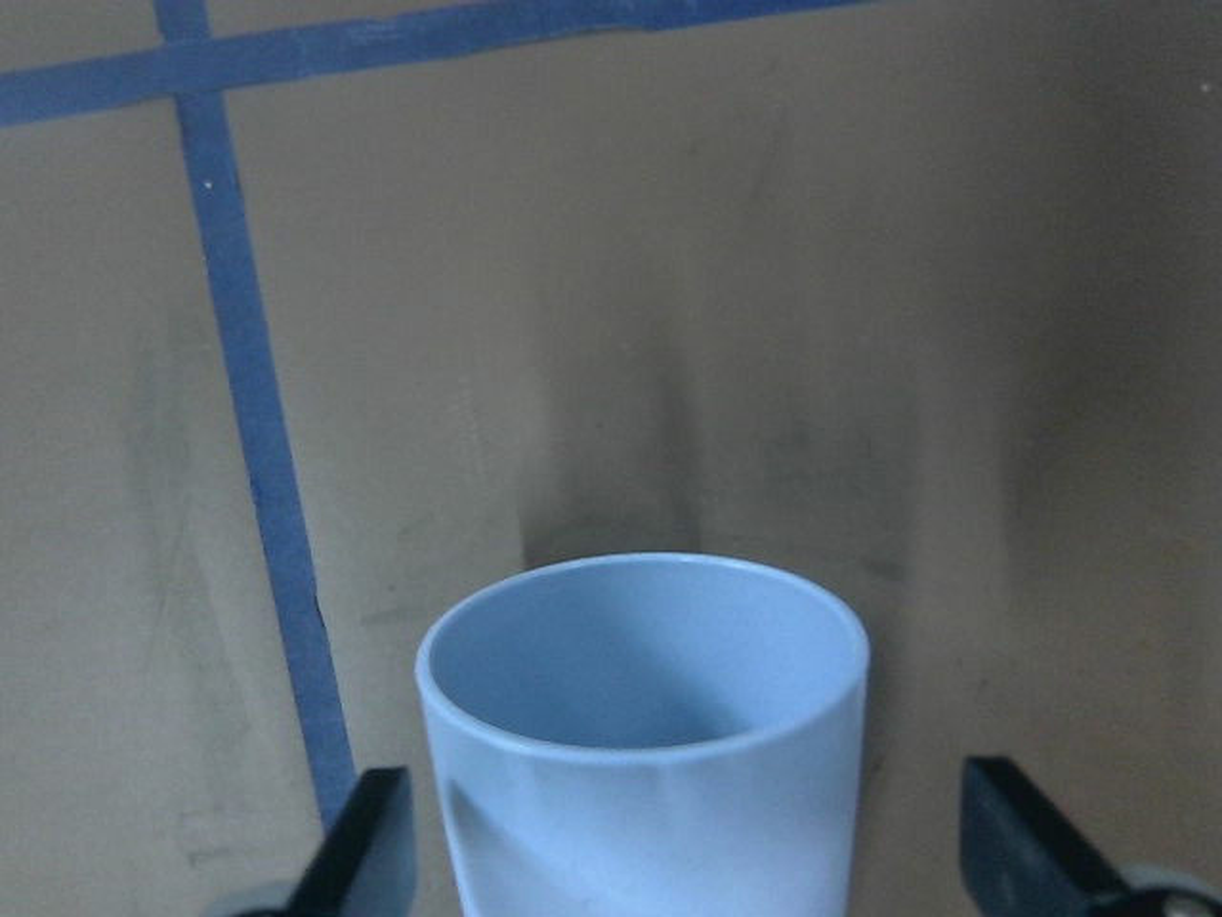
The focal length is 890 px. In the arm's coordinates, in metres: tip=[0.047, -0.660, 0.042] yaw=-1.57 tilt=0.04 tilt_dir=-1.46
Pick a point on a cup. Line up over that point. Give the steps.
Cup: at (642, 717)
Going straight down, the gripper lands at: (681, 781)
Gap right in the picture ≈ -0.005 m
Gap up in the picture ≈ -0.002 m
Picture right, in the arm's axes = (cos(yaw), sin(yaw)) = (cos(-1.57), sin(-1.57)) = (0.001, -1.000)
Picture up, in the arm's axes = (-sin(yaw), cos(yaw)) = (1.000, 0.001)
Move = gap right · picture right + gap up · picture up = -0.005 · (0.001, -1.000) + (-0.002) · (1.000, 0.001) = (-0.002, 0.005) m
Target = tip + move = (0.047, -0.660) + (-0.002, 0.005) = (0.045, -0.655) m
Distance to move = √((-0.002)² + 0.005²) = 0.005 m
Lined up already (within 0.02 m)? 0.005 < 0.02, so yes
